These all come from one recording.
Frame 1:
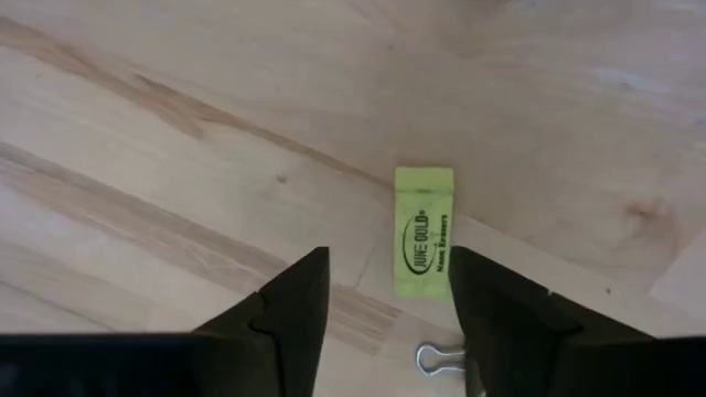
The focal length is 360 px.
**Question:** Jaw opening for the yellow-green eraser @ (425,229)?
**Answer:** 0.8 inches

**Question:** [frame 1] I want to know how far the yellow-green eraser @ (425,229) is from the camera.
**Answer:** 5.1 inches

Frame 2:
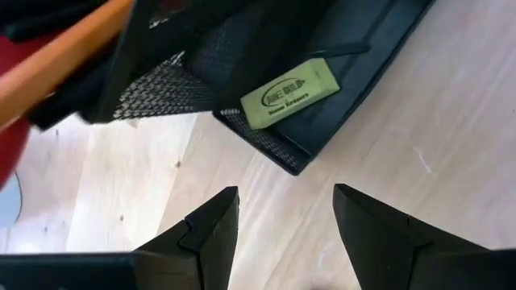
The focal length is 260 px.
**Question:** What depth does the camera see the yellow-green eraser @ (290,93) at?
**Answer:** 5.4 inches

